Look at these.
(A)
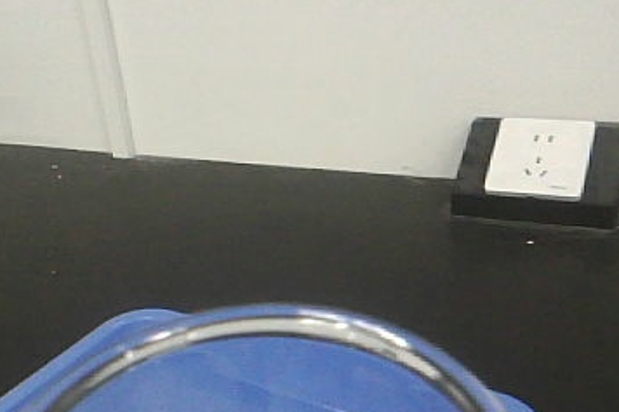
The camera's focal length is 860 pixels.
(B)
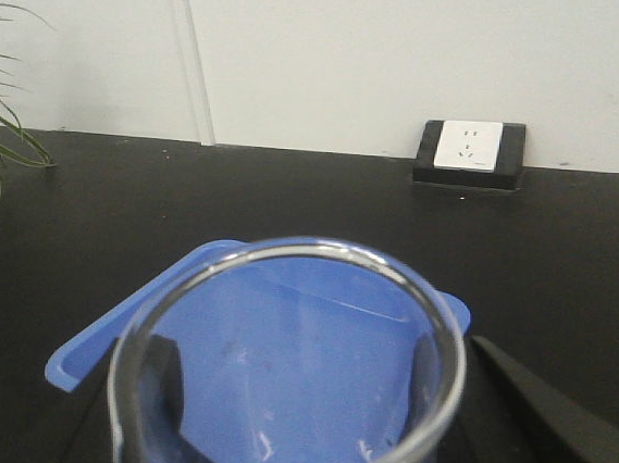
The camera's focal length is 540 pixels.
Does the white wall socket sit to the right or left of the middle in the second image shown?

Right

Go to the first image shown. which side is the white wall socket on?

Right

